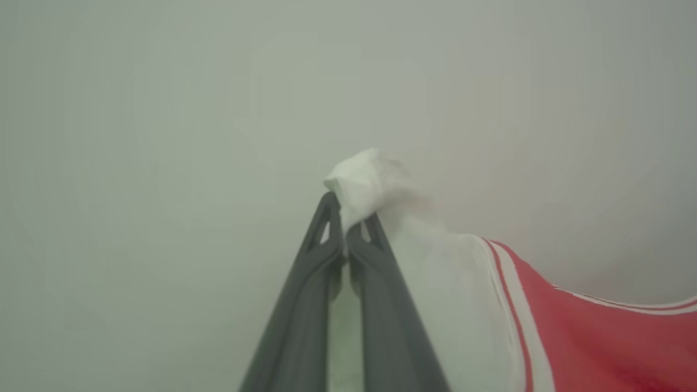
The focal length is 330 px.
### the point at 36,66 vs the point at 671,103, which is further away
the point at 671,103

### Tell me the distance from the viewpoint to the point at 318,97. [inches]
10.5 inches

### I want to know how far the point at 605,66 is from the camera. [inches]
10.9 inches

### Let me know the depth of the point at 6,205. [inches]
10.8 inches

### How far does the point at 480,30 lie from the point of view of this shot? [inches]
10.4 inches

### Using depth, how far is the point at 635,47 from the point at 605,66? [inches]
1.7 inches

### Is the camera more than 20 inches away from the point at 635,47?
no

